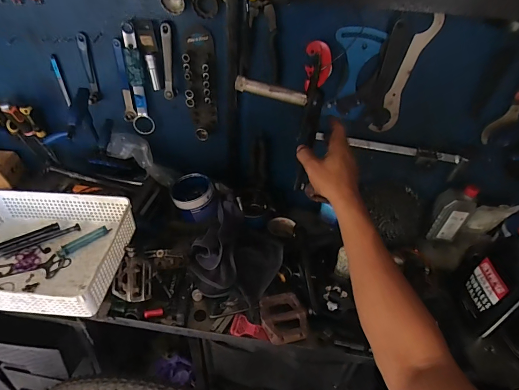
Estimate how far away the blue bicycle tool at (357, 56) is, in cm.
72.2
